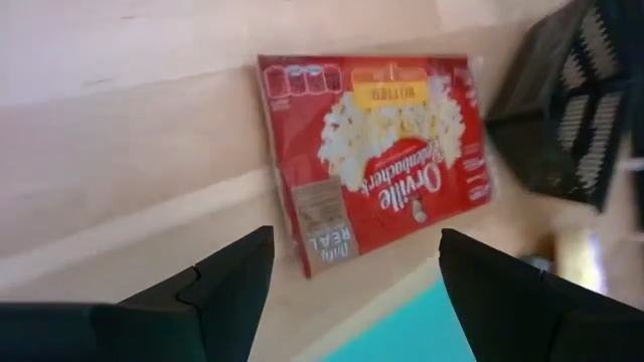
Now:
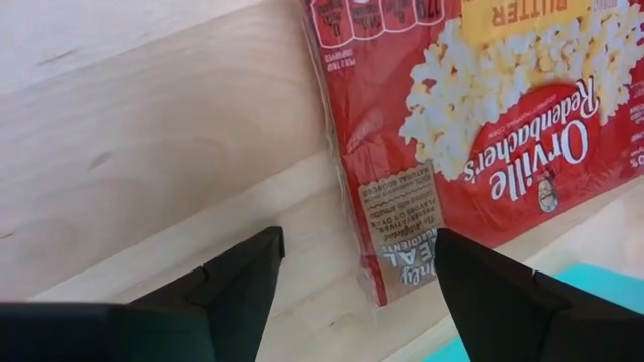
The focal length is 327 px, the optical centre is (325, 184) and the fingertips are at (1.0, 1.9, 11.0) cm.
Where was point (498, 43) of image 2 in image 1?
[376, 109]
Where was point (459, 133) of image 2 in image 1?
[356, 160]
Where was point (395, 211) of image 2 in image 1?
[315, 207]
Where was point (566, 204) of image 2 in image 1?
[432, 219]
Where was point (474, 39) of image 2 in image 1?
[362, 105]
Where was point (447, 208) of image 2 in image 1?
[351, 210]
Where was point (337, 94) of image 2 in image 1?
[278, 125]
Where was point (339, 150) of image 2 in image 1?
[278, 162]
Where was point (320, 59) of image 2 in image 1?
[268, 103]
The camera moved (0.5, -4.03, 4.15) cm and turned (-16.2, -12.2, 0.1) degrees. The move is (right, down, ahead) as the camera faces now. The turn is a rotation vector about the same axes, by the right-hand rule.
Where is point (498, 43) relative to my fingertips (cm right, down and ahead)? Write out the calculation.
Match in image 1: (376, 109)
Lens distortion: small
Without the rotation = (376, 109) rotated by (16.2, 12.2, -0.1) degrees = (462, -7)
Disparity in y = -7 - 43 = -50 px
Pixels from centre = -7 - 184 = -191 px
Depth = (focal length × move down - pixels from centre × move ahead) / disparity = (327 × (-4.03) - (-191) × 4.15) / (-50) = (-1317.81 - (-792.65)) / (-50) = -525.16 / (-50) = 10.5 cm
Right of the camera = (x - centre x) × depth / focal length = (498 - 325) × 10.5 / 327 = 5.6 cm
Down from the camera = (y - centre y) × depth / focal length = (43 - 184) × 10.5 / 327 = -4.5 cm
From the fingertips = (right, down, depth) - fingertips = (5.6, -4.5, 10.5) - (1.0, 1.9, 11.0) = (4.6, -6.4, -0.5) cm
Between the fingers? no
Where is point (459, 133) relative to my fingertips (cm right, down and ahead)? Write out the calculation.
Match in image 1: (356, 160)
Lens distortion: small
Without the rotation = (356, 160) rotated by (16.2, 12.2, -0.1) degrees = (434, 58)
Disparity in y = 58 - 133 = -75 px
Pixels from centre = 58 - 184 = -126 px
Depth = (focal length × move down - pixels from centre × move ahead) / disparity = (327 × (-4.03) - (-126) × 4.15) / (-75) = (-1317.81 - (-522.9)) / (-75) = -794.91 / (-75) = 10.6 cm
Right of the camera = (x - centre x) × depth / focal length = (459 - 325) × 10.6 / 327 = 4.3 cm
Down from the camera = (y - centre y) × depth / focal length = (133 - 184) × 10.6 / 327 = -1.7 cm
From the fingertips = (right, down, depth) - fingertips = (4.3, -1.7, 10.6) - (1.0, 1.9, 11.0) = (3.3, -3.6, -0.4) cm
Between the fingers? no
